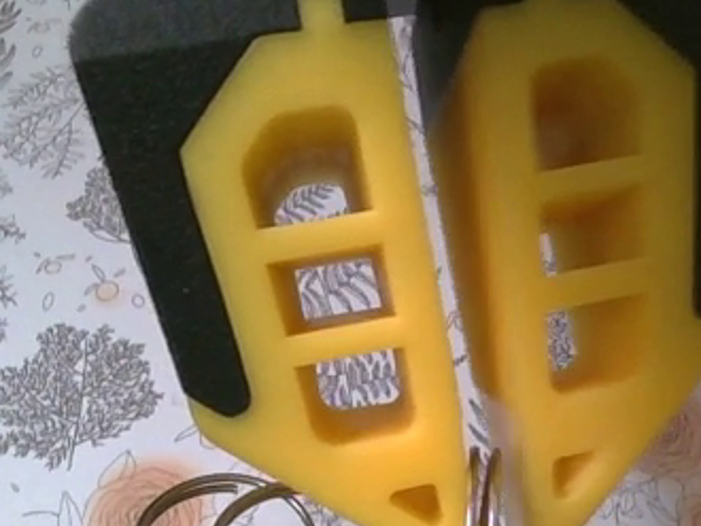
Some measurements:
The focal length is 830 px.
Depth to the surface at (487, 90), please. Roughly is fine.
About 0.08 m
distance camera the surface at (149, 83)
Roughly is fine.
About 0.08 m
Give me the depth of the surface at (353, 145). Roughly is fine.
About 0.08 m
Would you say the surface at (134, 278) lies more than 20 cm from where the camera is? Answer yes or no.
Yes
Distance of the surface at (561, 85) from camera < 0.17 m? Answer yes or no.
Yes
